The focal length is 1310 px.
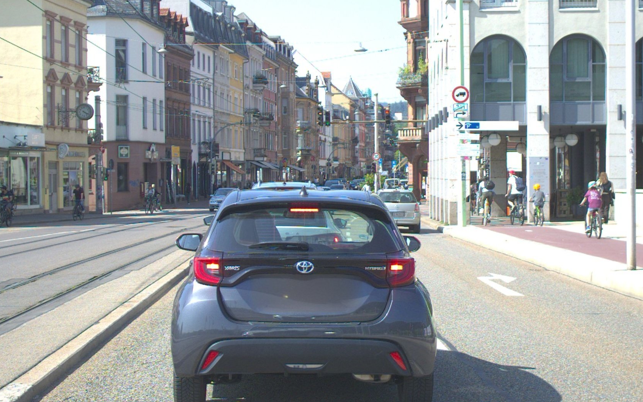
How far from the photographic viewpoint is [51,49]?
226 feet

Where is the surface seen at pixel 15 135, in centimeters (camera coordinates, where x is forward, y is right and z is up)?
(6322, -1475, 313)

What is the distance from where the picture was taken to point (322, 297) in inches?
332

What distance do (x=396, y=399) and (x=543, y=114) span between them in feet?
128

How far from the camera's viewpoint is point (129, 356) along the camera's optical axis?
1147 cm

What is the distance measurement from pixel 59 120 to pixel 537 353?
59.7m

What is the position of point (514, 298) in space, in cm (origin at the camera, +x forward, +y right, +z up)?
(1824, 267, -135)

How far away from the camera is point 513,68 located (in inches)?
1881

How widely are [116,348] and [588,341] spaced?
470 cm

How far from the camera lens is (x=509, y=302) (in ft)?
57.5

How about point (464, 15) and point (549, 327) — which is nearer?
point (549, 327)

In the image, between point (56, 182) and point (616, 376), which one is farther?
point (56, 182)

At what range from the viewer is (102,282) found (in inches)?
794

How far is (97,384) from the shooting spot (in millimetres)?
9928

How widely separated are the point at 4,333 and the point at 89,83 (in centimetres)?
6304

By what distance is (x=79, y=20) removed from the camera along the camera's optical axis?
72819mm

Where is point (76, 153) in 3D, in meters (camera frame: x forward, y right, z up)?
(71.13, -13.27, 2.54)

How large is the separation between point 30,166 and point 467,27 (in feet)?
99.6

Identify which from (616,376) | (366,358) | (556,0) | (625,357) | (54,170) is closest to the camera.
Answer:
(366,358)

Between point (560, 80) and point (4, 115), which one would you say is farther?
point (4, 115)

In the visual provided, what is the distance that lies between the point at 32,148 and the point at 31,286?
46.8 meters

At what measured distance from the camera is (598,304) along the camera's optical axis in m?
17.4

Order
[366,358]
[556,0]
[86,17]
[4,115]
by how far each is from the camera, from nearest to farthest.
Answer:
[366,358] → [556,0] → [4,115] → [86,17]
